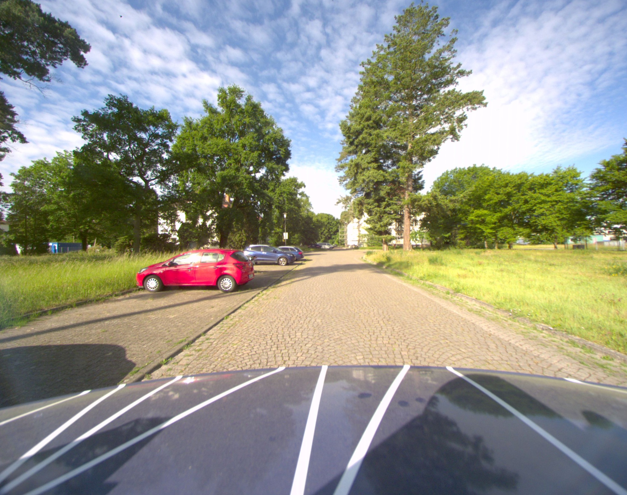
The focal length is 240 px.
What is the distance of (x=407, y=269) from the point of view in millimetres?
13173

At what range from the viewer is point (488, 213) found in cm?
3158

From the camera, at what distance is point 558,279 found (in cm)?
914

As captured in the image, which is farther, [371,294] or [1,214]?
[1,214]

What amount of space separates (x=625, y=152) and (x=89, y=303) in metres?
35.9

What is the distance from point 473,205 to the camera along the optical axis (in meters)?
36.6

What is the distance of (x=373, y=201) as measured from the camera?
30040 millimetres

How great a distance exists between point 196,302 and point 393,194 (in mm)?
28129

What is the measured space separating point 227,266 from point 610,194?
1308 inches

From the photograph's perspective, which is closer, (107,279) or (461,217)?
(107,279)

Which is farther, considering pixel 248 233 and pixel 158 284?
pixel 248 233

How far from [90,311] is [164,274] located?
6.71ft

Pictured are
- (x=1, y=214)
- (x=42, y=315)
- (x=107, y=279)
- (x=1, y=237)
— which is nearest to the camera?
(x=42, y=315)

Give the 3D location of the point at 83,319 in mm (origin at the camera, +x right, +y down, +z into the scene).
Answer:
(-5511, 1715, 6150)

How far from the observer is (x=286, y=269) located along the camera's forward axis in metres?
17.0

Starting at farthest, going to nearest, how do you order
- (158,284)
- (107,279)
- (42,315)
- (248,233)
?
(248,233)
(107,279)
(158,284)
(42,315)

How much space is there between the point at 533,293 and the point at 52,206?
52790mm

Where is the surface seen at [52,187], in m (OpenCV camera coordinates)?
(-36.04, -8.30, 35.41)

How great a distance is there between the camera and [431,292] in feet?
27.6

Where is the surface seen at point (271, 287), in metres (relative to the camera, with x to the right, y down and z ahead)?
(-1.70, 1.64, 10.05)

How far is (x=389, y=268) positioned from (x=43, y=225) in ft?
164

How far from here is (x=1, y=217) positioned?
118ft

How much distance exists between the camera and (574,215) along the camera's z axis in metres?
26.5
